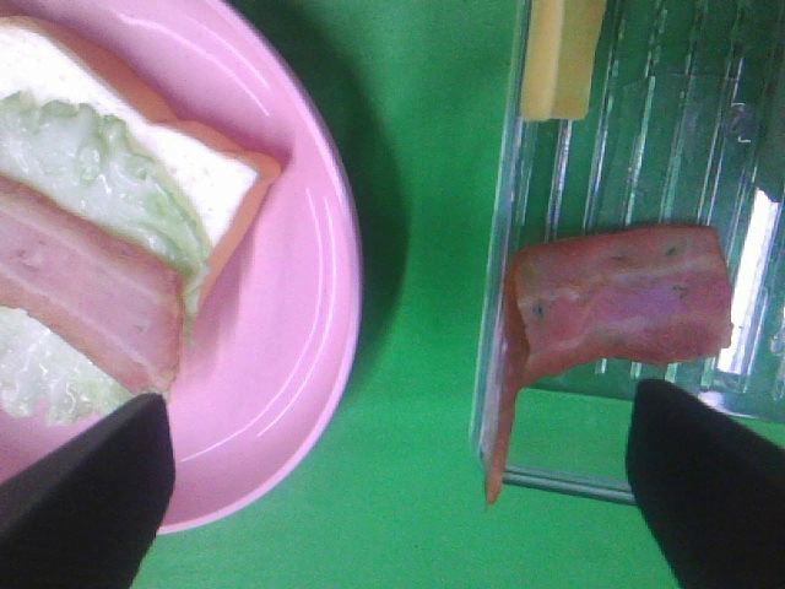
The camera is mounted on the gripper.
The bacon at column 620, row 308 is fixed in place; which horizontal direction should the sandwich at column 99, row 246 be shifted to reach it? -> right
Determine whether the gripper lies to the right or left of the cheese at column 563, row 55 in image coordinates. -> left
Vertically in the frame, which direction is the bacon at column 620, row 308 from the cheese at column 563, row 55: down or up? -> down
